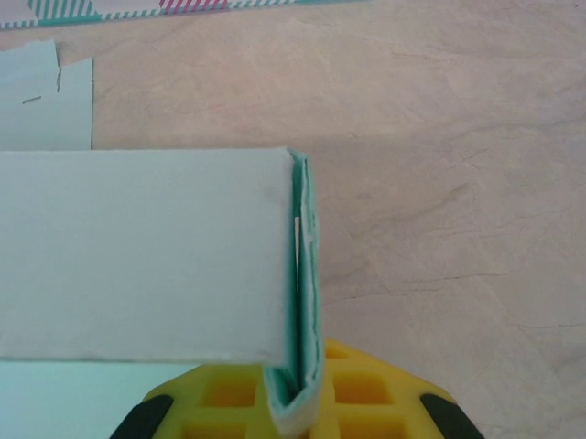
Q1. Distance of point (x=223, y=241) from camera < 20 centimetres?
A1. yes

Q2. From the camera, how far is point (x=286, y=21)? (Unit: cm) Tell me briefly.
A2. Roughly 38.9 centimetres from the viewpoint.

Q3. distance from camera to point (x=179, y=118)? (Unit: cm) Answer in a sentence.
A3. It's roughly 33.6 centimetres from the lens.

Q4. Say the depth of point (x=317, y=123). (Unit: cm) Tell me briefly.
A4. 31.1 centimetres from the camera.

Q5. How far from the camera would you say point (x=557, y=28) is? (Unit: cm) Tell me briefly.
A5. 33.0 centimetres from the camera.

